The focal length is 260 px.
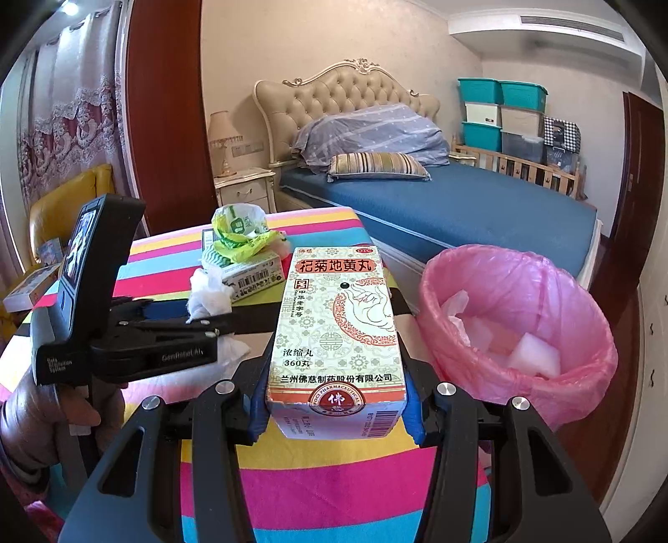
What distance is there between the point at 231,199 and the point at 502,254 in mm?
1633

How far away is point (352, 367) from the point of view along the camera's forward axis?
9.1 cm

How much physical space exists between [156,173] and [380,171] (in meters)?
1.047

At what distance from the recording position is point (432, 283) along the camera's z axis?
0.828ft

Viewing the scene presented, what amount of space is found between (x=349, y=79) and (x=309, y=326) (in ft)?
7.893

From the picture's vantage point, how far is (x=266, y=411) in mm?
81

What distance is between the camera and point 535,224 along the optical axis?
0.765m

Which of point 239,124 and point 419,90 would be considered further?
point 419,90

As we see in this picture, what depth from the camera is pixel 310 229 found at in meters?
0.432

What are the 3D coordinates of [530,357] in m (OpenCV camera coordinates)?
(0.238, 0.099, 0.238)

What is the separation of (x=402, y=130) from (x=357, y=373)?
6.566ft

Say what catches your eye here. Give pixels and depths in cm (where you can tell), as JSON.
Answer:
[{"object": "cream medicine box", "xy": [337, 325], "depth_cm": 10.7}, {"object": "pink-lined trash bin", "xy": [517, 329], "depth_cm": 30.6}, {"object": "blue cover", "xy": [459, 204], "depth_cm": 92.7}, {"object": "small carton", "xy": [254, 275], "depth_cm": 27.6}, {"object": "nightstand", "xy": [245, 188], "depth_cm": 157.4}, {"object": "yellow chair", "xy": [61, 208]}]

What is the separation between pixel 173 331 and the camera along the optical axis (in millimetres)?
143

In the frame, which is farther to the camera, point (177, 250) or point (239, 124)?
point (239, 124)

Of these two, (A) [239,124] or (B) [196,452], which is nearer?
(B) [196,452]

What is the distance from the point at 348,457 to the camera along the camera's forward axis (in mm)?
133

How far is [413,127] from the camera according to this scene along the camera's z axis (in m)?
1.699

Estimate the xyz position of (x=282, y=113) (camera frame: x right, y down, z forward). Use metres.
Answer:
(-0.408, -1.246, 1.664)
